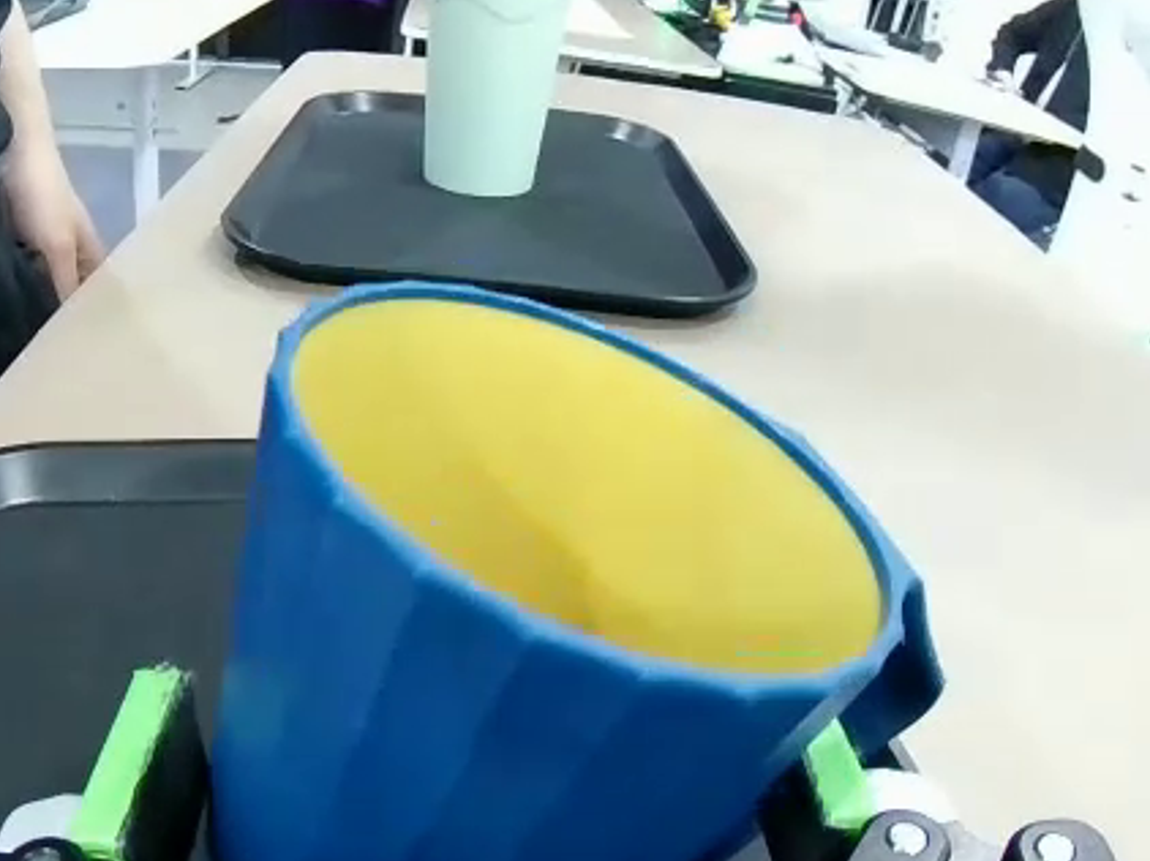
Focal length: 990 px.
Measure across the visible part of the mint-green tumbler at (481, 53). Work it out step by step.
Physical span: about 7.1 cm
Opposite edges: (429, 52), (557, 55)
Span in pixels = sqrt((557 - 429)^2 + (55 - 52)^2) = 128 px
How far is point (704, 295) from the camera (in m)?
0.46
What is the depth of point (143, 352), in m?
0.36
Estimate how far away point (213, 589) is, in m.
0.25
